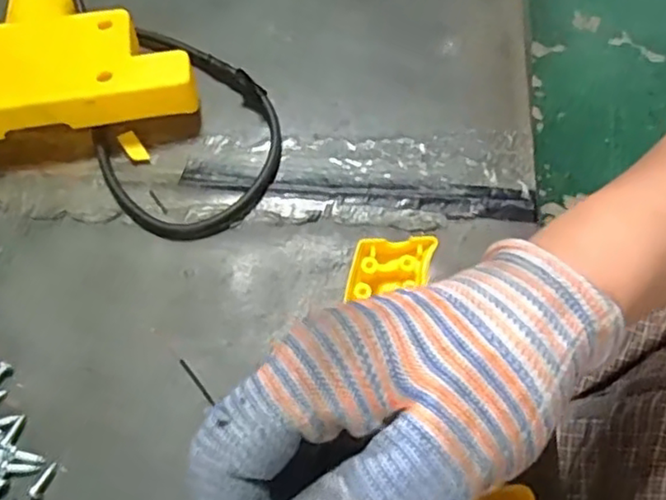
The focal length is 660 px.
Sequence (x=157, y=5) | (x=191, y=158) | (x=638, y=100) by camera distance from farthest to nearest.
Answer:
(x=638, y=100)
(x=157, y=5)
(x=191, y=158)

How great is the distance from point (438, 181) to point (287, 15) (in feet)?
0.449

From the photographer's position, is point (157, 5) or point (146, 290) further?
point (157, 5)

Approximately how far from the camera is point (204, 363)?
0.918ft

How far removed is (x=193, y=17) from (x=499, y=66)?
0.172 m

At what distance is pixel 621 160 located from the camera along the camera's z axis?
1.232 m

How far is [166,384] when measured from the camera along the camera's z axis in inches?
10.94

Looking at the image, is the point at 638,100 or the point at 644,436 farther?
the point at 638,100

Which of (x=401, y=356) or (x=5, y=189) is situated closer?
(x=401, y=356)

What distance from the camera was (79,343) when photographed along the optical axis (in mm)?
285

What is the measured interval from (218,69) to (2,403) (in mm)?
190

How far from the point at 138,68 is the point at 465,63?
0.565ft

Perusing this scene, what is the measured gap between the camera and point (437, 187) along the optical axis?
31.7 centimetres

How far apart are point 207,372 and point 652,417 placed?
24.1cm

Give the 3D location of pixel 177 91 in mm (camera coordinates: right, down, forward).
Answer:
(-74, -76, 310)

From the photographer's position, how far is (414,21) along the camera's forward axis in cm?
36.6

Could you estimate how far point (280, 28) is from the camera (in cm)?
36.4

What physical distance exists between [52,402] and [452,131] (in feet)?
0.730

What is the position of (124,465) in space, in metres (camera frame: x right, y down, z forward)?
(-0.084, 0.086, 0.268)

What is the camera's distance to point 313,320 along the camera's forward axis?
0.184m

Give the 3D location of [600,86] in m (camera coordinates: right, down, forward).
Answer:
(0.540, -0.331, 1.312)

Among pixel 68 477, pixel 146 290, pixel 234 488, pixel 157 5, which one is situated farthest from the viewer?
pixel 157 5

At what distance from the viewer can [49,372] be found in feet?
0.921
